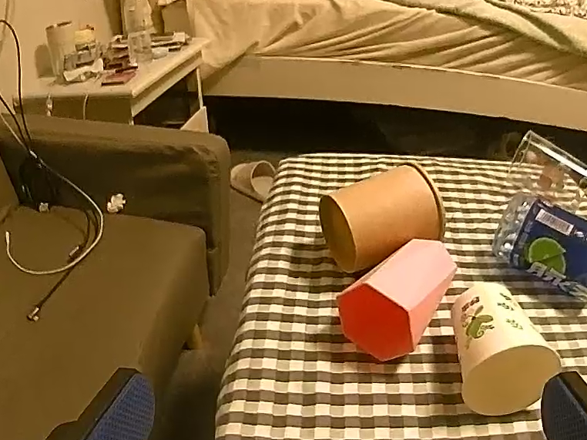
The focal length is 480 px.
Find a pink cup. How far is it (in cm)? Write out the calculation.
Pixel: (399, 299)
Edge pixels: (376, 266), (424, 329)
Span in pixels = √((424 - 376)² + (329 - 266)²) = 79 px
True span ≈ 5.7 cm
Distance from the camera = focal length · true span / span in pixels = 480 · 5.7 / 79 = 34.6 cm
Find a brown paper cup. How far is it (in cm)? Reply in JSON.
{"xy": [382, 217], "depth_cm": 39.6}
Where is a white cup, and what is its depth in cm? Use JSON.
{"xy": [501, 347], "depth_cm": 28.5}
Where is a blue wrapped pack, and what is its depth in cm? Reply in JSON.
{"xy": [555, 246], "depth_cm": 39.5}
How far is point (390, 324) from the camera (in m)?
0.33
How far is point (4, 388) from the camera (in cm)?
51.0
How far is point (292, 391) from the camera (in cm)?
32.8
